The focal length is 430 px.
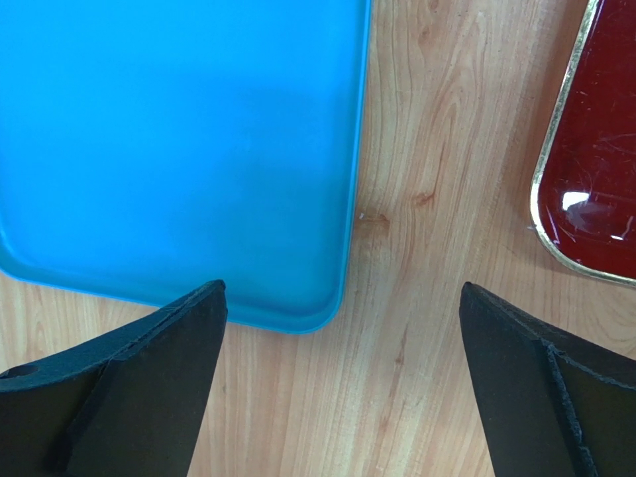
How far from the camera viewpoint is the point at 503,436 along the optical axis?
105mm

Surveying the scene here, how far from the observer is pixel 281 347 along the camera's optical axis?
20.9 cm

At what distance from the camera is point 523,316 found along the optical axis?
4.27 inches

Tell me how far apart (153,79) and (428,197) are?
0.12 metres

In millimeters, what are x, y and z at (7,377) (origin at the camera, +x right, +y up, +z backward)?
(-52, -23, -75)

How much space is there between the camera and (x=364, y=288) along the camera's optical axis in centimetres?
18.9

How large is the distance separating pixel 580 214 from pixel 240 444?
20.2cm

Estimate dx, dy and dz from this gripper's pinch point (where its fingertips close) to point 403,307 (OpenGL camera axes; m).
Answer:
(0.029, -0.010, -0.038)

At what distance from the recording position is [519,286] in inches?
6.75

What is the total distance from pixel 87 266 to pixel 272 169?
11.3 centimetres

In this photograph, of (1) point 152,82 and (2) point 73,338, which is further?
(2) point 73,338

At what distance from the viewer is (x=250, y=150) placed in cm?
18.1

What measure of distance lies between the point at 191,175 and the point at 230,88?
0.136 feet

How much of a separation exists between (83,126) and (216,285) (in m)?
0.11

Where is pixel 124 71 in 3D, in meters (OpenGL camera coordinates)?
(-0.080, 0.069, -0.184)

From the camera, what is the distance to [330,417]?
21.5 centimetres

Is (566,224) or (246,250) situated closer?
(566,224)

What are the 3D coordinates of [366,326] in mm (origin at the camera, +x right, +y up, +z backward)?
(22, -40, -194)

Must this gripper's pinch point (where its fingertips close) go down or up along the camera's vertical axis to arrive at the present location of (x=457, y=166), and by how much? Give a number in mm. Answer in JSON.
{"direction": "up", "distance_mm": 48}

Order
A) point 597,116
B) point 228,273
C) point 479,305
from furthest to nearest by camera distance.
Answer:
1. point 228,273
2. point 597,116
3. point 479,305

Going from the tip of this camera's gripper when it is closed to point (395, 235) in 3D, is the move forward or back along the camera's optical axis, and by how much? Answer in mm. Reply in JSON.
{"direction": "forward", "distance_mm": 30}

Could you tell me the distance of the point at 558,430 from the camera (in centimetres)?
7.7

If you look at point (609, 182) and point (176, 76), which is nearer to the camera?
point (609, 182)

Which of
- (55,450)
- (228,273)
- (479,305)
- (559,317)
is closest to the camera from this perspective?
(55,450)

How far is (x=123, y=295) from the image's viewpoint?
215mm

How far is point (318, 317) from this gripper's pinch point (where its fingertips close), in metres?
0.04
